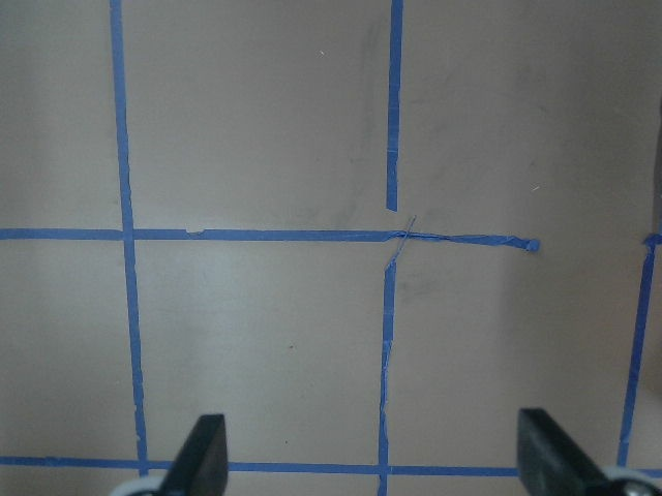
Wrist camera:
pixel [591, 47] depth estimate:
41.1 cm
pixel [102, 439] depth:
48.5 cm
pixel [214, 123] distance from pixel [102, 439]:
33.6 cm
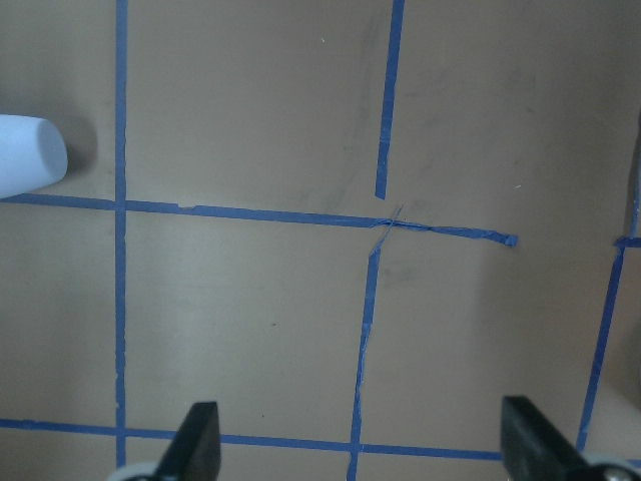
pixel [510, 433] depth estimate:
13.9 cm
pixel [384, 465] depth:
49.0 cm
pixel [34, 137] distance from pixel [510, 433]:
40.2 cm
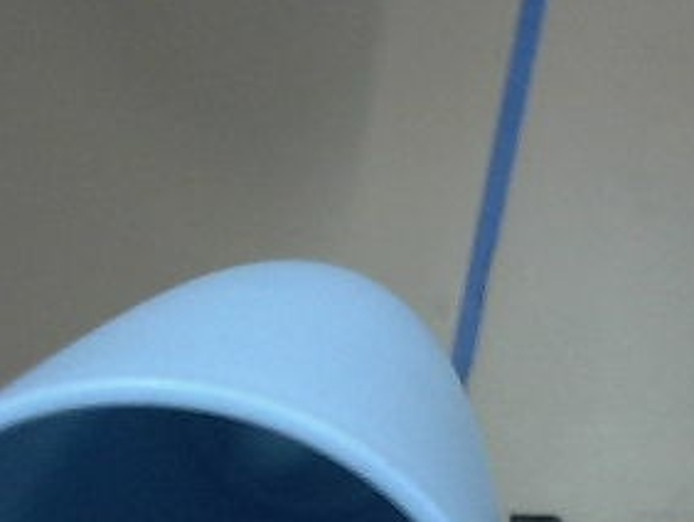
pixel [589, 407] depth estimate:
40.2 cm
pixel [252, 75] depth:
30.5 cm
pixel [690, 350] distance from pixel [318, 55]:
19.5 cm
